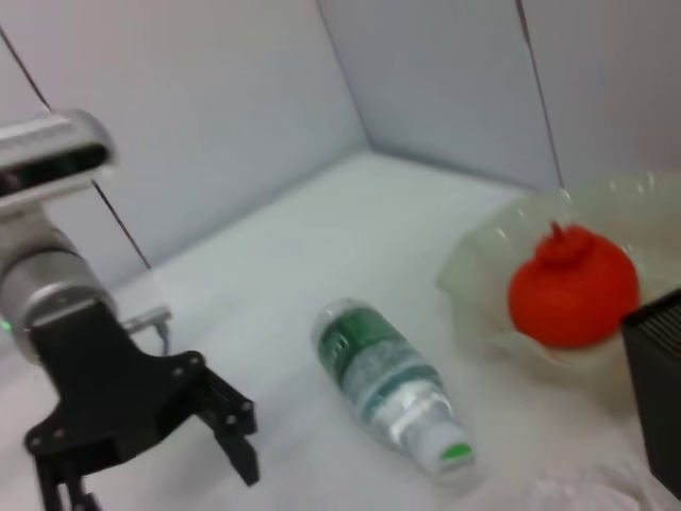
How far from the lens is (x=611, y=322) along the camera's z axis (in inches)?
16.78

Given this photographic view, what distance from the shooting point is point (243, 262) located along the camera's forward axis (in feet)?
2.53

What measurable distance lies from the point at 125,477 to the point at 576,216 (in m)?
0.42

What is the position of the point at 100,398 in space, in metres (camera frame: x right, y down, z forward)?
(-0.124, 0.071, 0.325)

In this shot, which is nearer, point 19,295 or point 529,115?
point 19,295

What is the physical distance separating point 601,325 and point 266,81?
1.924 ft

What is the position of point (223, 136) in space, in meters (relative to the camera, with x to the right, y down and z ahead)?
(-0.165, -0.161, 0.862)

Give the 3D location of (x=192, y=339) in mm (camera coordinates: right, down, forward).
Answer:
(-159, 84, 659)

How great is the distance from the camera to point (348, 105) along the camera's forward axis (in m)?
0.93

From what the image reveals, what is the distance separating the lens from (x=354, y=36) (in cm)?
81.7

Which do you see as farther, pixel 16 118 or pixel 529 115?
pixel 16 118

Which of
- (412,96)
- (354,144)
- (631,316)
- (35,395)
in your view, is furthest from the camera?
(354,144)

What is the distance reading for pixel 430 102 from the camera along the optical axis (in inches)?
29.30

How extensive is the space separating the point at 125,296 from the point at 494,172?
0.47 m

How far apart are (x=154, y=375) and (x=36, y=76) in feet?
1.79

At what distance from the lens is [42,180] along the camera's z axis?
0.34m

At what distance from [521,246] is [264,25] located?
49.4 centimetres

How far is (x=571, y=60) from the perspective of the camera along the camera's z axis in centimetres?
51.5

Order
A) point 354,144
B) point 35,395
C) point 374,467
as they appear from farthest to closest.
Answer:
point 354,144 → point 35,395 → point 374,467

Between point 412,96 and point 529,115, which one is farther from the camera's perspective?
point 412,96

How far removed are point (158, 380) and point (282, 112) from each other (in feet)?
2.00

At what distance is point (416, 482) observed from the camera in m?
0.40

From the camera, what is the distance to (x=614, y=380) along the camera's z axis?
413 mm
